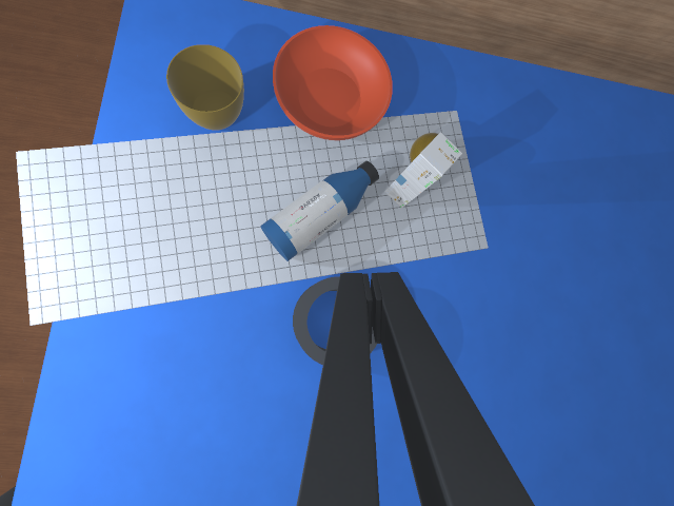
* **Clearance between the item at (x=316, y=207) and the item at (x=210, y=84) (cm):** 12.6
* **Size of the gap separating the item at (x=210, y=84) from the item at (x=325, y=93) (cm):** 3.8
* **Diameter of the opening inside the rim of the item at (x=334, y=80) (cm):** 15.2
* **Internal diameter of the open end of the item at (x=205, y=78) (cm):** 8.2
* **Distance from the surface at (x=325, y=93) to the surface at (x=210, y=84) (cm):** 15.6
